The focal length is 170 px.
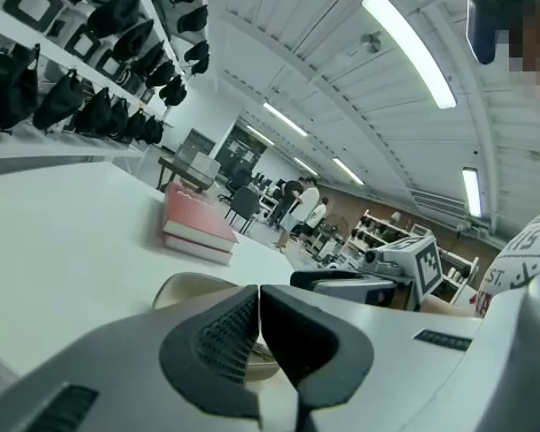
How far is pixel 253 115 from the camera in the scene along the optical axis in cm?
411.9

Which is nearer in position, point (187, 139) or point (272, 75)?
point (272, 75)

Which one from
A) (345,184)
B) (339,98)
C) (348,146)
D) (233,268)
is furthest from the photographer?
(345,184)

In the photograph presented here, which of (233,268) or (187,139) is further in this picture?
(187,139)

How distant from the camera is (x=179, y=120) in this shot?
12.445ft

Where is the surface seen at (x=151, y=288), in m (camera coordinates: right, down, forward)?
(-0.172, 0.111, 0.216)

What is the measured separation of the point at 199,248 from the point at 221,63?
4.39 metres

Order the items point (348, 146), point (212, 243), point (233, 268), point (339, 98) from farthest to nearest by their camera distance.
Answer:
point (348, 146) → point (339, 98) → point (233, 268) → point (212, 243)

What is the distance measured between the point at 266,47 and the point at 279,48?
0.18 m

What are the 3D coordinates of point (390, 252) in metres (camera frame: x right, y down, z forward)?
(0.166, 0.053, 0.215)

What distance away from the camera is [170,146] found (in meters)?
3.96

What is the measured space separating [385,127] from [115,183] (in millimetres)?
3421

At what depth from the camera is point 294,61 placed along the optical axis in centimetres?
197.6

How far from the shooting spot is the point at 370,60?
56.23 inches

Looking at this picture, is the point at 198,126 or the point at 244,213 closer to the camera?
the point at 244,213

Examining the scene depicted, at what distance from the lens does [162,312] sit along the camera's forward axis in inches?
2.64

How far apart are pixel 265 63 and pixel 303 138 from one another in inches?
81.32

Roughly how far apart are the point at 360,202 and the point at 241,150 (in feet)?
11.64

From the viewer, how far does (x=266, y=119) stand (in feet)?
13.37

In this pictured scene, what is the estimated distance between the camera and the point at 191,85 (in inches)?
141.91

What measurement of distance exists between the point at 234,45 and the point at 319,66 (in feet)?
5.38

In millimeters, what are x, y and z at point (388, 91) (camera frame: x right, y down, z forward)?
(1588, -1574, 1714)

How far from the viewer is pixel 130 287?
191 millimetres
